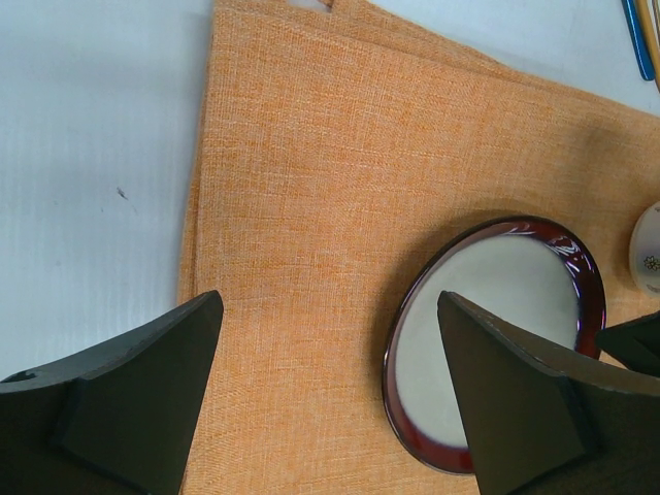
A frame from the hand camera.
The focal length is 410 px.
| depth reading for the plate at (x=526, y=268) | 30.8 centimetres |
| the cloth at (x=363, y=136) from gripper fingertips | 13.0 centimetres |
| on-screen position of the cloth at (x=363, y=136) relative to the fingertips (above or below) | above |
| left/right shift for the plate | right: 15.0 centimetres |
